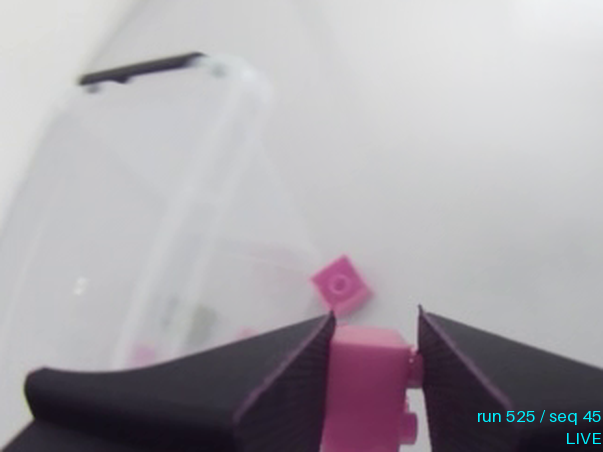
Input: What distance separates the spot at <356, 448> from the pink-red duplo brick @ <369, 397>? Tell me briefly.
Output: 14 mm
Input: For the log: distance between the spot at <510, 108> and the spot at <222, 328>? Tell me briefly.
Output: The distance is about 299 mm.
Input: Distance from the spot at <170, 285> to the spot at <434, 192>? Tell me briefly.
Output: 225 mm or so.
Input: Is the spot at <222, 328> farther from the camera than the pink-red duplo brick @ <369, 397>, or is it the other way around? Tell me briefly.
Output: The spot at <222, 328> sits farther back.
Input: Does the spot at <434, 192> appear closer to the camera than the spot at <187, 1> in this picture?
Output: yes
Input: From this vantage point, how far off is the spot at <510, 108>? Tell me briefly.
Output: The spot at <510, 108> sits about 314 mm away.
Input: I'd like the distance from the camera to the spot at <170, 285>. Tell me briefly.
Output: Its depth is about 145 mm.
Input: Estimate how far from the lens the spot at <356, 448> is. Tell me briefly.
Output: Roughly 86 mm.
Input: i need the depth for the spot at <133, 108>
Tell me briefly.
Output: Looks like 243 mm.
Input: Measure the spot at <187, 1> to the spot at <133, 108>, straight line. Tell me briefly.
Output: About 503 mm.
